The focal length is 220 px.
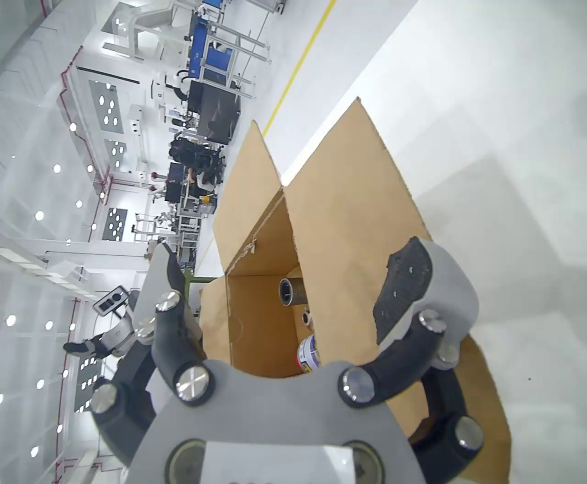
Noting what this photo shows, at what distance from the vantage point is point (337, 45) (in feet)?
4.799

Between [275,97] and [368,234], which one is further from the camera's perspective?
[275,97]

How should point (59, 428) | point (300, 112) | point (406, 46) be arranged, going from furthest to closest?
point (59, 428)
point (300, 112)
point (406, 46)

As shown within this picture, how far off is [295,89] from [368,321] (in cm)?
233.8

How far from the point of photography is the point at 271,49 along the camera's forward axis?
262.9 cm

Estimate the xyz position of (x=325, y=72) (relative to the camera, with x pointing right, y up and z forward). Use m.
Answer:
(0.308, 1.220, 1.578)

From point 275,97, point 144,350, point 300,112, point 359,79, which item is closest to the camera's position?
point 144,350

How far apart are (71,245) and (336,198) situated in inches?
266.75

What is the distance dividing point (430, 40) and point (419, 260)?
0.342 metres

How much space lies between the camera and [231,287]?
507 mm

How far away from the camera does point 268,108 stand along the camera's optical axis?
2533 mm

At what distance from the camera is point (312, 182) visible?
0.685 feet

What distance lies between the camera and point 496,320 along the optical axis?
19.3cm

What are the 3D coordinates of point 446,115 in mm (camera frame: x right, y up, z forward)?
(190, 141, 241)

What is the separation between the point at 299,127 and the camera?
73.50 inches

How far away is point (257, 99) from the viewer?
9.551 ft

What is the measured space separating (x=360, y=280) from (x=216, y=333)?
438 millimetres

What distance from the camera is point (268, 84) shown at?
2601mm

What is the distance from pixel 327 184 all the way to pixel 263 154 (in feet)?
0.441

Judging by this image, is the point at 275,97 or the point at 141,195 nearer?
the point at 275,97

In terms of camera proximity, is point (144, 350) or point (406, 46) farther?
point (406, 46)

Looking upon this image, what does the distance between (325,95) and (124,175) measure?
599.2 cm

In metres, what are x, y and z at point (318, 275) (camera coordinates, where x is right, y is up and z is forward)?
(0.030, -0.036, 0.193)
